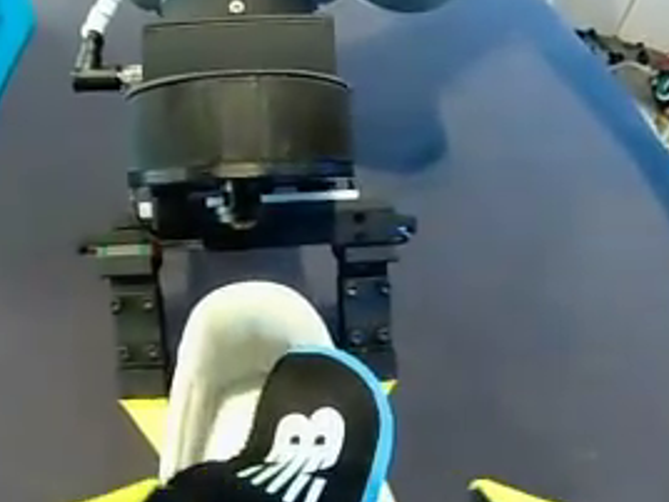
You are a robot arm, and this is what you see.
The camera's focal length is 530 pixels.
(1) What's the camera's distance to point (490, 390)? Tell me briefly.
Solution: Point (490, 390) lies at roughly 28.2 centimeters from the camera.
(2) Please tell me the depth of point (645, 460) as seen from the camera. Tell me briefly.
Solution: Along the camera's viewing axis, point (645, 460) is 26.3 centimeters out.
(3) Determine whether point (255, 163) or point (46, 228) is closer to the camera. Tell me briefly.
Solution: Between point (255, 163) and point (46, 228), the one closer to the camera is point (255, 163).
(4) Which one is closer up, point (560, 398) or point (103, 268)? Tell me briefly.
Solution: From the camera's viewpoint, the closer of point (560, 398) and point (103, 268) is point (103, 268).
